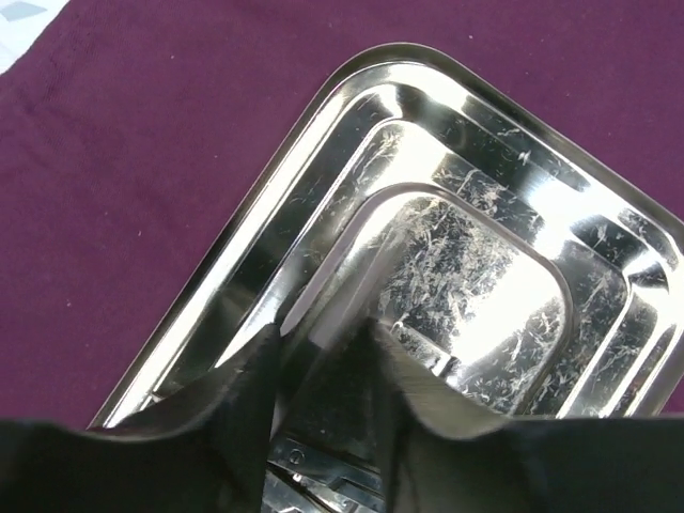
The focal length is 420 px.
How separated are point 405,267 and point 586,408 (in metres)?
0.087

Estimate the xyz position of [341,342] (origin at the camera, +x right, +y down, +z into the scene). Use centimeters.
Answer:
(-0.3, 3.0, 15.1)

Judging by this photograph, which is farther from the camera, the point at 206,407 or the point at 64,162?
the point at 64,162

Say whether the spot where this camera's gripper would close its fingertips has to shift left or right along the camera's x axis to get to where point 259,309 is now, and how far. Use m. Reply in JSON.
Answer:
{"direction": "left", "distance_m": 0.024}

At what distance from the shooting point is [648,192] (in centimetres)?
15.8

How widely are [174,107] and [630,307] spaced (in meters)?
0.184

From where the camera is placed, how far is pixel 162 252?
149 mm

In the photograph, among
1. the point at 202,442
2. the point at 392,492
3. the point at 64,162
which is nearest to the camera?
the point at 202,442

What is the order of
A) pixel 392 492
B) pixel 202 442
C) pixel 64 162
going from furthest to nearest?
pixel 64 162
pixel 392 492
pixel 202 442

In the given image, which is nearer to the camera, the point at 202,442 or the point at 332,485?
the point at 202,442

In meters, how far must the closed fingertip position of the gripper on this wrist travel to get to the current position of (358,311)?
0.013

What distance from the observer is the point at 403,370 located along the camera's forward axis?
0.099 meters

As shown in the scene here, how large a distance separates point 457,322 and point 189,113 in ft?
0.405

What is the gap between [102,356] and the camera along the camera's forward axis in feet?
0.487

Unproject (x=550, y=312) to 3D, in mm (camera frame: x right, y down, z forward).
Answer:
(75, 20, 155)

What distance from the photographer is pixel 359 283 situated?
151mm

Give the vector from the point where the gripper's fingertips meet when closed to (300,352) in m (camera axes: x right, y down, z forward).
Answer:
(-0.009, 0.009, 0.002)

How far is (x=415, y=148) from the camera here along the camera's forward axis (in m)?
0.152

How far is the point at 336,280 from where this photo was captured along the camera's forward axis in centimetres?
15.1

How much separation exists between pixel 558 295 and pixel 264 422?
0.374 ft

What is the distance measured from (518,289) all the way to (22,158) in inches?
7.29

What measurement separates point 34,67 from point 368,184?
12.6 centimetres

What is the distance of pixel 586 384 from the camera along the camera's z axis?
15.5cm

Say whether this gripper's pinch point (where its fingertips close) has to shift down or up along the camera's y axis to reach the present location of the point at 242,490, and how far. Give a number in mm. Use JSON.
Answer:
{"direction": "down", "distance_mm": 24}

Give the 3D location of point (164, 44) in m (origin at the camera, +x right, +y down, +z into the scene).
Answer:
(-0.067, -0.078, 0.149)

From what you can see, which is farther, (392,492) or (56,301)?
(56,301)

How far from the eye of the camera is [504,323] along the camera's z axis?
15.4 centimetres
